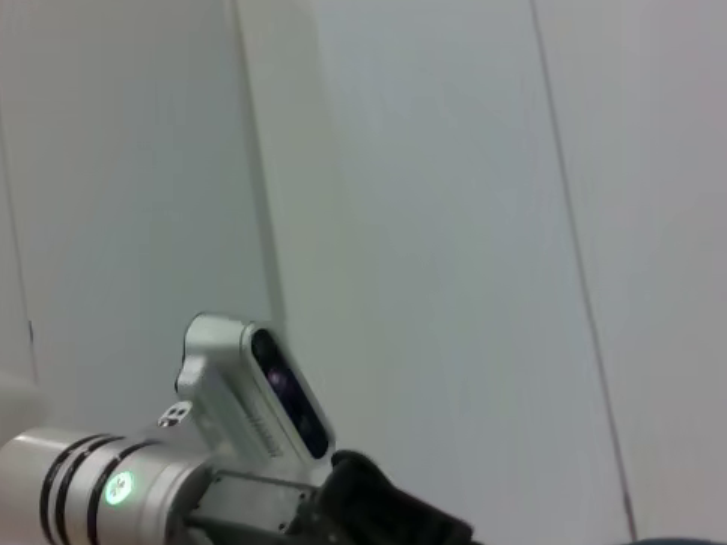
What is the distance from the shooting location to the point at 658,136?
0.564 meters

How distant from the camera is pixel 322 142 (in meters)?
1.088

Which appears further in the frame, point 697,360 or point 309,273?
point 309,273

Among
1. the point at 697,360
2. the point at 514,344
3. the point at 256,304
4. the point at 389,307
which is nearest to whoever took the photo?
the point at 697,360

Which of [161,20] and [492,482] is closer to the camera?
[492,482]

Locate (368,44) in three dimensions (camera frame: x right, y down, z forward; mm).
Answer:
(4, -224, 907)

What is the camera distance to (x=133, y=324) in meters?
1.362

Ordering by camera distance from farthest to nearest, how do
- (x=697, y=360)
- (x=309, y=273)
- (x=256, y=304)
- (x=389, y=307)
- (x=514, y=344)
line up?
(x=256, y=304) → (x=309, y=273) → (x=389, y=307) → (x=514, y=344) → (x=697, y=360)

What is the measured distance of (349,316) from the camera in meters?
1.066

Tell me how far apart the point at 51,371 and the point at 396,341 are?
63.7cm

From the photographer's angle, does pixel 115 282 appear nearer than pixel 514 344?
No

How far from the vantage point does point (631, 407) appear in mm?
617

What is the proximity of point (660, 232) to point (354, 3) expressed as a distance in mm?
469

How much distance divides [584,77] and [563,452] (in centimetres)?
27.5

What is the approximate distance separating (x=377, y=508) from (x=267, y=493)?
0.051 meters

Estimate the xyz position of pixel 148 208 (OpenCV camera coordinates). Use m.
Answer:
(-0.329, -0.098, 1.388)

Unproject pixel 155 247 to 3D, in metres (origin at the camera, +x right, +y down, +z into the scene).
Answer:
(-0.317, -0.038, 1.382)

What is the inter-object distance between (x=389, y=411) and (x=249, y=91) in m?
0.607

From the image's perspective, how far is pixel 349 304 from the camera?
3.494ft

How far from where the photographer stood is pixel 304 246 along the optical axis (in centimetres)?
119.2

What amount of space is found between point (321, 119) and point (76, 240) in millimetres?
493

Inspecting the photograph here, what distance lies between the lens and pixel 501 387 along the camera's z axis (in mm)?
760

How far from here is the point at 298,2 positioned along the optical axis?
1113mm
